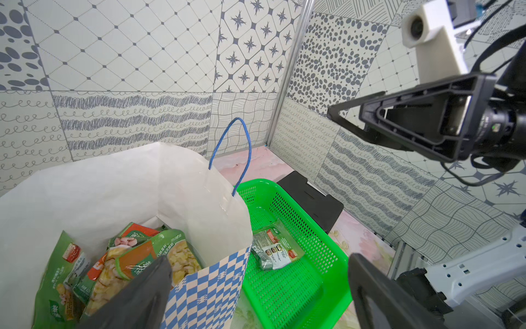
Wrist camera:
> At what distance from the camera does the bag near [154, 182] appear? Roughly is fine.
38 cm.
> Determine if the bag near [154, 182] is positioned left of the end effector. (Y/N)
Y.
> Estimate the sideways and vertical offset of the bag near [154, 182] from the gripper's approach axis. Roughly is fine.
Left by 22 cm / down by 12 cm.
